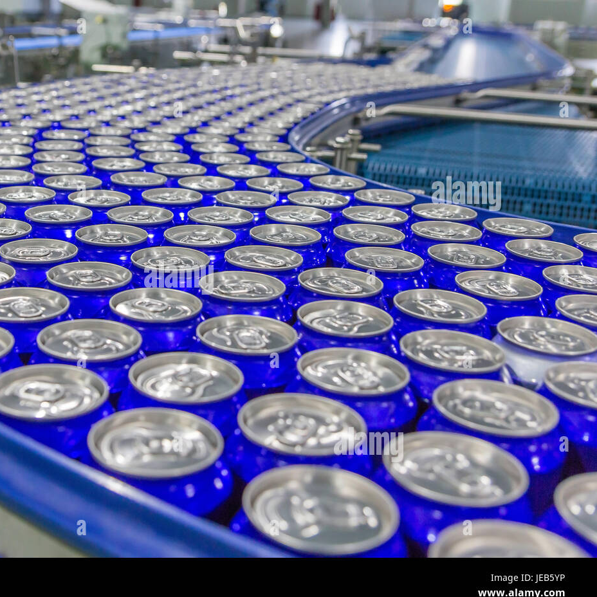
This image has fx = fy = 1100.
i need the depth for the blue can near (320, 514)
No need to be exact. ~39 centimetres.
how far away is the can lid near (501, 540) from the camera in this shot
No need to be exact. ~38 centimetres.
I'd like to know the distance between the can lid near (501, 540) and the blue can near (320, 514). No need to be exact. ~6 centimetres.
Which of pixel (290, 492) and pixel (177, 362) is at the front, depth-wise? Pixel (290, 492).
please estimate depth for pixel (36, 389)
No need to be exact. ~46 centimetres.
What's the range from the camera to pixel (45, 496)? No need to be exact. ~40 centimetres.
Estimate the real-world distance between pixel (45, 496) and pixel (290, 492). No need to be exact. ~9 centimetres.
